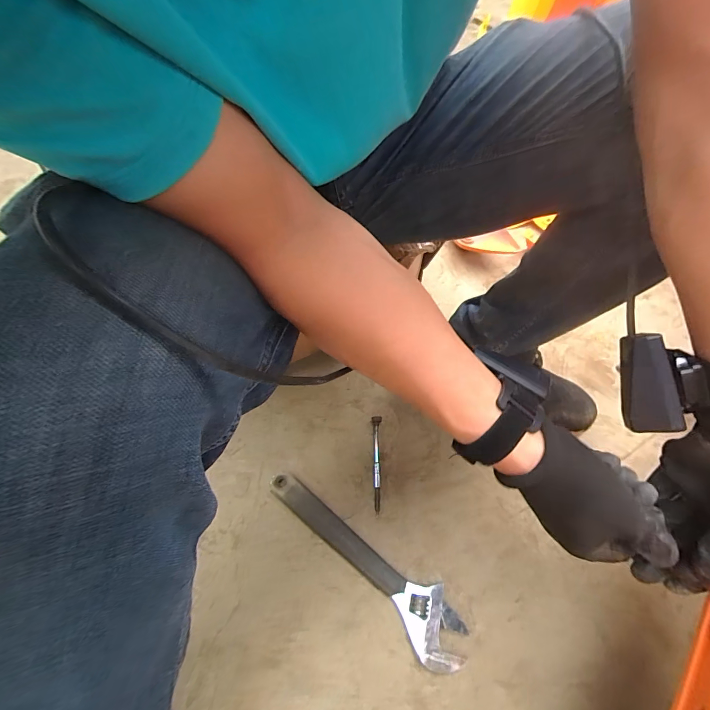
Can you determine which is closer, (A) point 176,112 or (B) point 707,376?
(A) point 176,112

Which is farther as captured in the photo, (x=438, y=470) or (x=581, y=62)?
(x=438, y=470)

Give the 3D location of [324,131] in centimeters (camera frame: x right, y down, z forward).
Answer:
(-1.9, -14.0, 22.2)

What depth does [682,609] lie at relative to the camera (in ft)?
1.376

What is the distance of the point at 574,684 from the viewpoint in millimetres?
381

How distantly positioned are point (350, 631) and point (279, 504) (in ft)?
0.547

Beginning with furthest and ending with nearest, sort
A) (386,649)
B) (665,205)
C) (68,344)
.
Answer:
(386,649)
(665,205)
(68,344)

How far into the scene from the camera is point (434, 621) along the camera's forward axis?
39.5cm

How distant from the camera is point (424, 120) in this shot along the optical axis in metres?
0.331

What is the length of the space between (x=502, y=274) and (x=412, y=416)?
42.0 cm

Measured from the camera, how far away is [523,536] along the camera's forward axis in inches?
18.21

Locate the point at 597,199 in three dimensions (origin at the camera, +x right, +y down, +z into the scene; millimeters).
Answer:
(207, -133, 302)

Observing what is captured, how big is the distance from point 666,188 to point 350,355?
0.214 metres

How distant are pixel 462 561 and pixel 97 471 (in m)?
0.461

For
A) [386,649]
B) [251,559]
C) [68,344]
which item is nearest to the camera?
[68,344]

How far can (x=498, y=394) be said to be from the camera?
25.6 cm

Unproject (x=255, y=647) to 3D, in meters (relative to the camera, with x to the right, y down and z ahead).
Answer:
(-0.111, 0.326, 0.389)

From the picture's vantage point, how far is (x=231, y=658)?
38.7cm

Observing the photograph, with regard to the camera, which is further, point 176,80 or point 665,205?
point 665,205

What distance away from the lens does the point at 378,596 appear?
42.0 cm

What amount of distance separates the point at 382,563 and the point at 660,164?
1.497 feet

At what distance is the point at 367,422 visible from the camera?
55.2 centimetres

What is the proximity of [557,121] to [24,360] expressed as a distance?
14.17 inches
